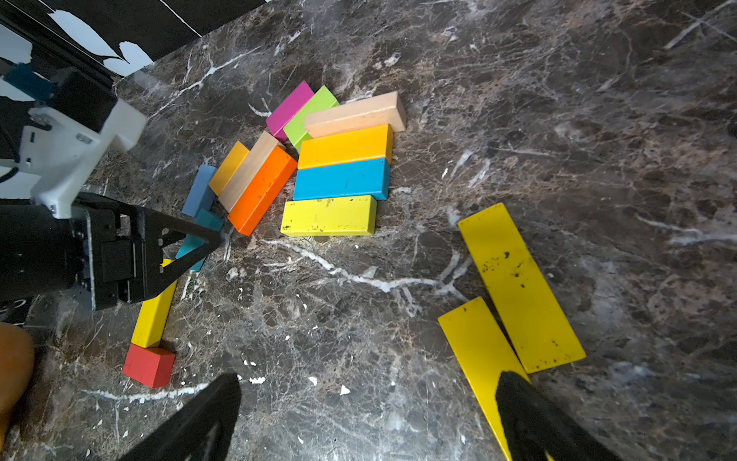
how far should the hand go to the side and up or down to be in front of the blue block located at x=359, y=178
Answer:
The gripper is lined up with the blue block located at x=359, y=178 once it moves 0.6 cm left and 3.1 cm up.
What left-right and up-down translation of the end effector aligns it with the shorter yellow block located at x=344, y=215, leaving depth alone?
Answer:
To point right at the shorter yellow block located at x=344, y=215, I need to shift 1.9 cm left and 0.7 cm up.
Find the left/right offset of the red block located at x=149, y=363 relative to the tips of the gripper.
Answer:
Measured sideways from the fingers, the position of the red block located at x=149, y=363 is 22.3 cm left.
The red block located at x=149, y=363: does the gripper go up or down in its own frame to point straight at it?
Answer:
In the end effector's frame, pointing straight at the red block located at x=149, y=363 requires the gripper to move down.
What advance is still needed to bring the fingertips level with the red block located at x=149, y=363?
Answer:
Projected onto the approach axis, the distance from the fingertips to the red block located at x=149, y=363 comes to 11.9 cm.
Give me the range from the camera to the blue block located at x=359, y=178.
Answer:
From where the picture was taken, the blue block located at x=359, y=178 is about 21.7 cm away.
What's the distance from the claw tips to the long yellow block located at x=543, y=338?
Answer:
Measured from the fingertips, the long yellow block located at x=543, y=338 is 10.7 cm away.
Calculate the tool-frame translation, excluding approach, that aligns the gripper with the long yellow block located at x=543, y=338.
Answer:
In the gripper's own frame, pointing the fingers straight at the long yellow block located at x=543, y=338 calls for a shift of 9.7 cm right and 2.1 cm down.
